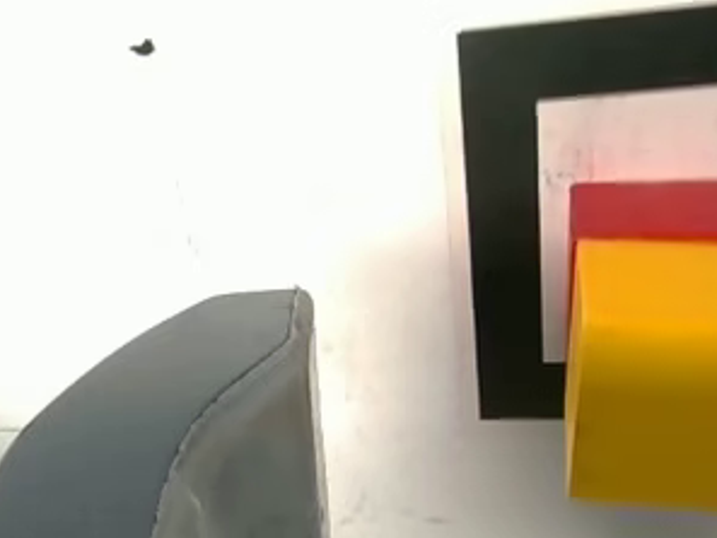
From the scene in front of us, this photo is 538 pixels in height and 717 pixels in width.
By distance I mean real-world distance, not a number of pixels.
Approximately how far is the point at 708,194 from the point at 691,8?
0.137 feet

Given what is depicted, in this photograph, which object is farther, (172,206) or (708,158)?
(172,206)

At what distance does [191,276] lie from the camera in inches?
10.67

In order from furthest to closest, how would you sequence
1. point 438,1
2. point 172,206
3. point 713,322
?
1. point 172,206
2. point 438,1
3. point 713,322

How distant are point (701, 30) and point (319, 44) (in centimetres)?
8.9

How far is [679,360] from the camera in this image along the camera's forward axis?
0.17 m

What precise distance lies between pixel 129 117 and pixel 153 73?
0.046 ft

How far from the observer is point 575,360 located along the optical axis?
0.18m

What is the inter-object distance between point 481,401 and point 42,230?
0.449 feet

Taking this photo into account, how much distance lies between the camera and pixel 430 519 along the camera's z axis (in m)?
0.29

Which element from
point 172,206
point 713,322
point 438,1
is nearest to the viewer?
point 713,322

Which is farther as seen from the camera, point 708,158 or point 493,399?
point 493,399

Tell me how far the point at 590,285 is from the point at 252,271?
0.11 meters

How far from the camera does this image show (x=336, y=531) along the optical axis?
29.4 centimetres

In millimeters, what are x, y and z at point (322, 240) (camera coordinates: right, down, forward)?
(-10, -7, 260)

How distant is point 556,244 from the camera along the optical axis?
250 mm

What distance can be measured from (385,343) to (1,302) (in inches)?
4.70

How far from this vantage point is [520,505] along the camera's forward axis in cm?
27.9

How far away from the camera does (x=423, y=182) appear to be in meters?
0.25

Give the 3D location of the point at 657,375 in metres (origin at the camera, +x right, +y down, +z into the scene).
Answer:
(0.053, 0.019, 0.170)

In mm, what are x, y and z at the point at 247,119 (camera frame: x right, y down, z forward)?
(-29, -39, 252)

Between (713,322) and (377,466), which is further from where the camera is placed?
(377,466)

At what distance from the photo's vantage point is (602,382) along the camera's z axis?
0.566 feet
